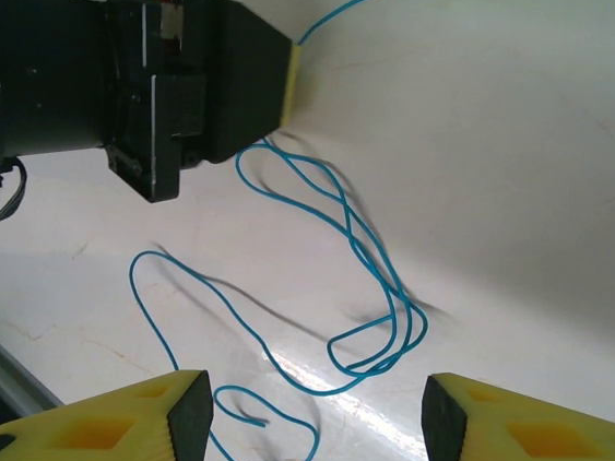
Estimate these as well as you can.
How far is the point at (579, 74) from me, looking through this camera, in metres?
The camera sees the point at (579, 74) at a depth of 0.163 m.
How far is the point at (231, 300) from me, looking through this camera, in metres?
The camera sees the point at (231, 300) at a depth of 0.226 m.
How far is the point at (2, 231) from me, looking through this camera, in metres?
The camera sees the point at (2, 231) at a depth of 0.321 m.
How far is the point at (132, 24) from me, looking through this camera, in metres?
The camera sees the point at (132, 24) at a depth of 0.124 m.
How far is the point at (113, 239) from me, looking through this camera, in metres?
The camera sees the point at (113, 239) at a depth of 0.268 m.
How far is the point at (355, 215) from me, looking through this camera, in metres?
The camera sees the point at (355, 215) at a depth of 0.199 m.
